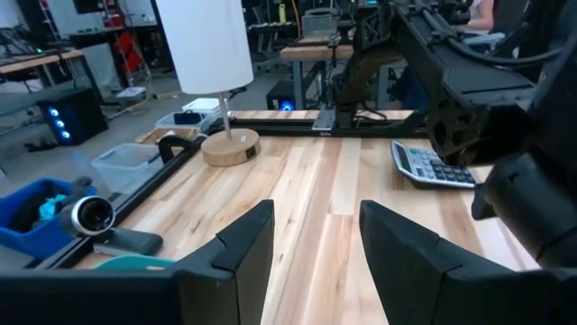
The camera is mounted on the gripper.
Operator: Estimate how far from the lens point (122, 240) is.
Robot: 446 mm from the camera.
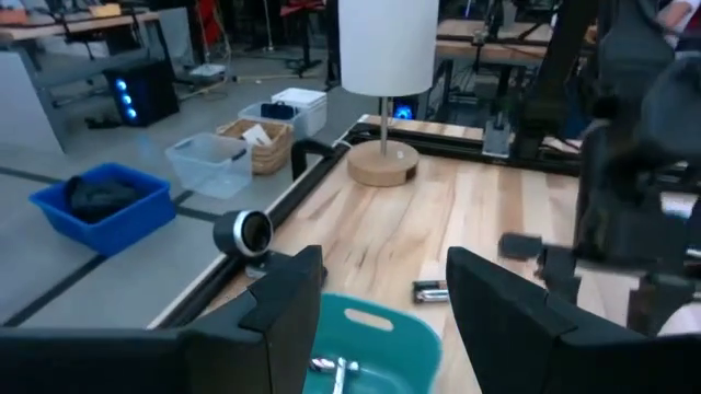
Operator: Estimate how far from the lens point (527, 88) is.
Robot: 634 mm from the camera.
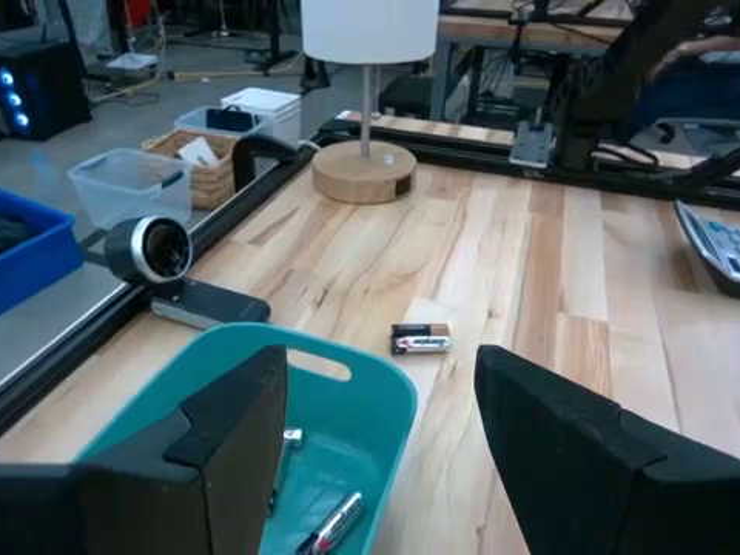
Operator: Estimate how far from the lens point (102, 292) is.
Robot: 1888 mm from the camera.
